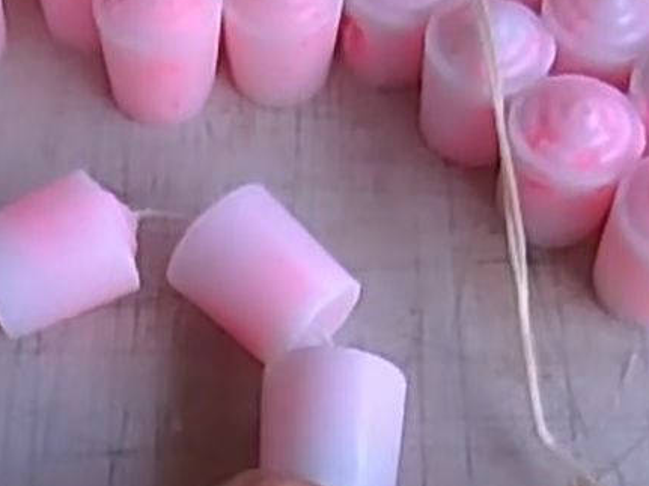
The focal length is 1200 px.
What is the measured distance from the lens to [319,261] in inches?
13.12

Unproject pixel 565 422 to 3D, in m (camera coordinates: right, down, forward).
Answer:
(0.068, 0.051, 0.344)

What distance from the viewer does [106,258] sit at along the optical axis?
1.094 feet

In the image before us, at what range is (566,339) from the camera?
0.36 meters

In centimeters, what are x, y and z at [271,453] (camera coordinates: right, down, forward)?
(-1.4, 5.5, 30.9)

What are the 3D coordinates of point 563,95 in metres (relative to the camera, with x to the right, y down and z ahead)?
(0.067, -0.042, 0.347)

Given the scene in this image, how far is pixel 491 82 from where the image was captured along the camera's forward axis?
35.2 centimetres

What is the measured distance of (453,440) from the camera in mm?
339

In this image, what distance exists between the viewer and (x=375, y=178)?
384mm

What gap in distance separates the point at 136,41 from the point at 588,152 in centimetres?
13.7

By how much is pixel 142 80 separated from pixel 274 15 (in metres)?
0.05

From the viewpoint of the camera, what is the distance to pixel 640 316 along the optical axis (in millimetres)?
358

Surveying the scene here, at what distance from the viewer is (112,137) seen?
0.39 m

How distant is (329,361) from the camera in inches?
12.40
